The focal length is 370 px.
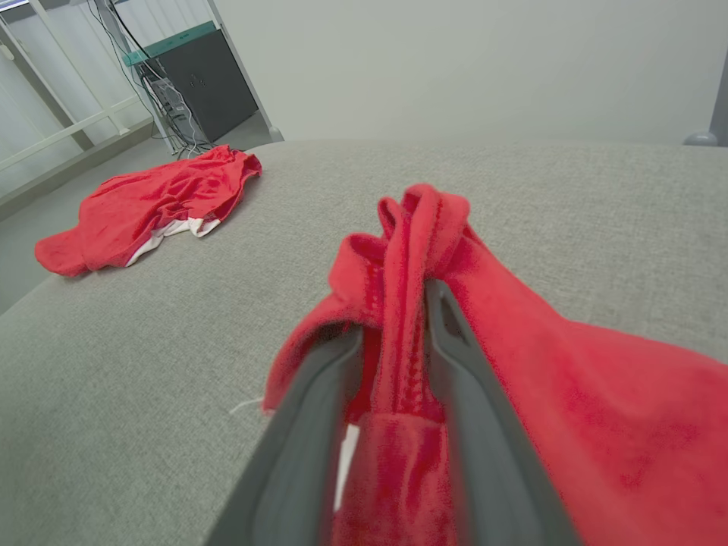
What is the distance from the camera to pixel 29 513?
202 millimetres

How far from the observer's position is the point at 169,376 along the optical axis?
0.230m

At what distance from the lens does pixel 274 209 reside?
13.80 inches

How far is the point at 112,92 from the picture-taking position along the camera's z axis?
2.727 m

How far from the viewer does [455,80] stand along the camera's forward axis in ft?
2.043

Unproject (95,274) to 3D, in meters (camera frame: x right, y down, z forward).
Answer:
(-0.264, 0.001, 0.383)

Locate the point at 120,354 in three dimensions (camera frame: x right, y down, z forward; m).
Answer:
(-0.166, 0.056, 0.265)

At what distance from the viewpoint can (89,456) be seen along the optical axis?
0.696 ft

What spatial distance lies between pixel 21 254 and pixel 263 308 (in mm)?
2364

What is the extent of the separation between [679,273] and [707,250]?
0.024 meters

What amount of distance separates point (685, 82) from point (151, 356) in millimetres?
639

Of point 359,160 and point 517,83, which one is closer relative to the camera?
point 359,160

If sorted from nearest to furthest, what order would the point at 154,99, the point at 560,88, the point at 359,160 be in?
the point at 359,160, the point at 560,88, the point at 154,99

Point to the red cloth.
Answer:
(636, 425)

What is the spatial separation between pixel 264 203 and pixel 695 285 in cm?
33.7

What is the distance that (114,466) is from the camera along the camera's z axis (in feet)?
0.655

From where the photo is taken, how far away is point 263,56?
2.943 feet

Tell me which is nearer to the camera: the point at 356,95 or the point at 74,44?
the point at 356,95
